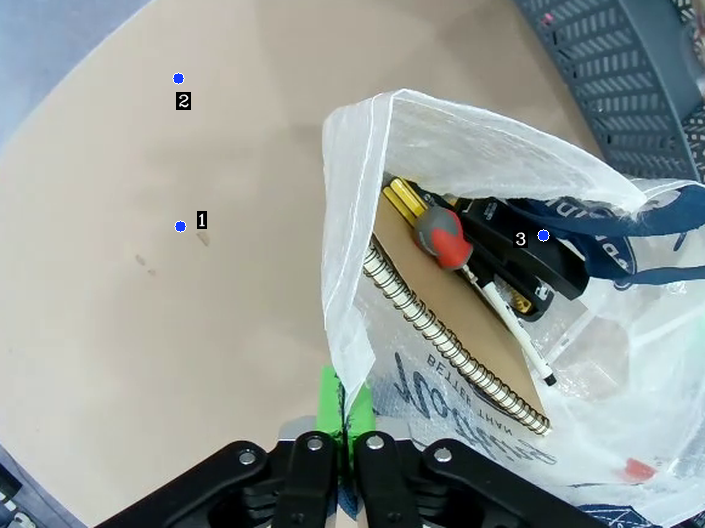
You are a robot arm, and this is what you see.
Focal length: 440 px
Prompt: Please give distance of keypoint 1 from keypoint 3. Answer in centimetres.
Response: Approximately 27.5 centimetres.

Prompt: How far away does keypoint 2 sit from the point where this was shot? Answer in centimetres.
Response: Approximately 31.0 centimetres.

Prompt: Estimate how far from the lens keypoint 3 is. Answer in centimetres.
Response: Approximately 28.0 centimetres.

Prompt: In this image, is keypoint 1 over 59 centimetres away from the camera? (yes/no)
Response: No.

